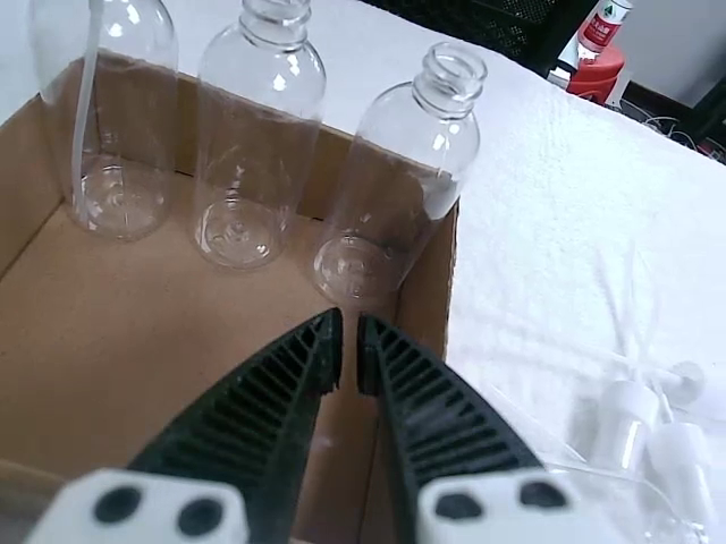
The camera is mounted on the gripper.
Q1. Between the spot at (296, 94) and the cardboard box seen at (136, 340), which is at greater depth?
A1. the cardboard box seen at (136, 340)

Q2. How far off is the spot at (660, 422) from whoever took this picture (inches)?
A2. around 10.0 inches

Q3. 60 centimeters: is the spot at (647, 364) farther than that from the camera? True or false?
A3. false

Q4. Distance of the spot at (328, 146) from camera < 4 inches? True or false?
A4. false

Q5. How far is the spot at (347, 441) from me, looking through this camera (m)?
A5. around 0.201 meters

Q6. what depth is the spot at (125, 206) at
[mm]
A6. around 210 millimeters

